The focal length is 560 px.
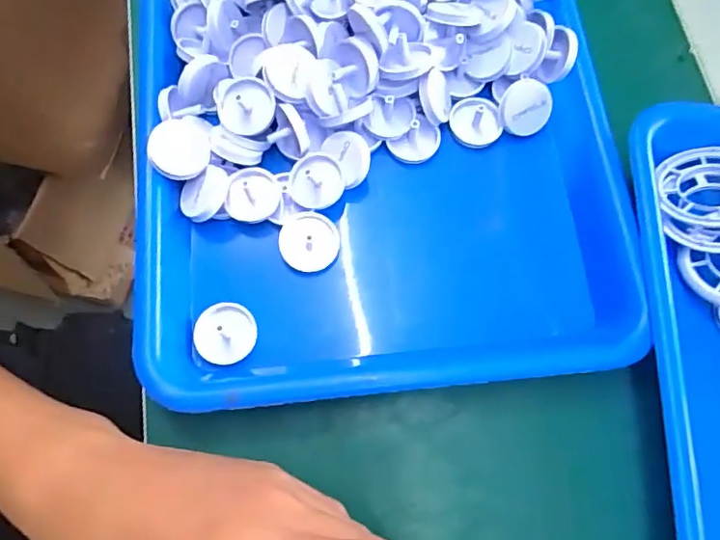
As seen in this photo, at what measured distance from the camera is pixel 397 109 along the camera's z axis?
0.321 meters

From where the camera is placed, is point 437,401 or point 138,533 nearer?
point 138,533

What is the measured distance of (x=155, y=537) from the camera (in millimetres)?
202

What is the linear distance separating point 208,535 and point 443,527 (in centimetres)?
11.6

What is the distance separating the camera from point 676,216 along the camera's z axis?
0.298 meters

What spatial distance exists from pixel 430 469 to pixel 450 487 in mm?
12

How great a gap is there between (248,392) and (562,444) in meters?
0.156

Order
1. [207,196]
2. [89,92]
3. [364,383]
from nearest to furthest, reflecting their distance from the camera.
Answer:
1. [364,383]
2. [207,196]
3. [89,92]

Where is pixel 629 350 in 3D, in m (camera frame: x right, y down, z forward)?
(0.127, 0.038, 0.264)

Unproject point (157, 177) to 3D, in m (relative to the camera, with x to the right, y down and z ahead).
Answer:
(-0.105, -0.048, 0.290)

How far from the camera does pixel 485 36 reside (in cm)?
32.1

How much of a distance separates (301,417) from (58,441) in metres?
0.108

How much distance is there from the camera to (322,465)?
0.270m

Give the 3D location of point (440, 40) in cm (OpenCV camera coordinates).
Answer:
(4.6, -13.0, 31.8)

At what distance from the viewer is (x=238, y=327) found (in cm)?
28.9

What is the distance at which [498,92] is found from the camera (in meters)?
0.334

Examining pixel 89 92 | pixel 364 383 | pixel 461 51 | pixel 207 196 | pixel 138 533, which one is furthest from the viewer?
pixel 89 92

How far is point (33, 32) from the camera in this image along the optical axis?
54.0 centimetres

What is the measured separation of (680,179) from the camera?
0.313 m

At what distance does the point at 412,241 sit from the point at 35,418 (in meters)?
0.215

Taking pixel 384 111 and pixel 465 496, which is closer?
pixel 465 496

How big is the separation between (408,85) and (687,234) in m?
0.169

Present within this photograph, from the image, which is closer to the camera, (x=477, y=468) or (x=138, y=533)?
(x=138, y=533)
